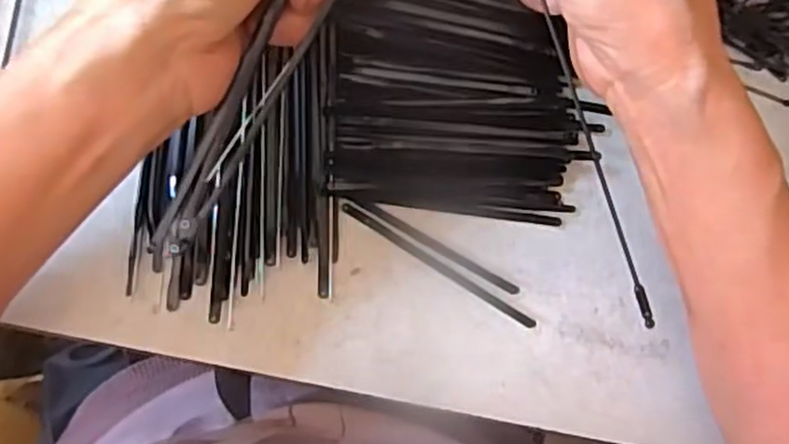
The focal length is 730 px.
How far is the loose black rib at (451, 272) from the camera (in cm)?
32.3
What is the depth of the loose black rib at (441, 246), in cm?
32.3
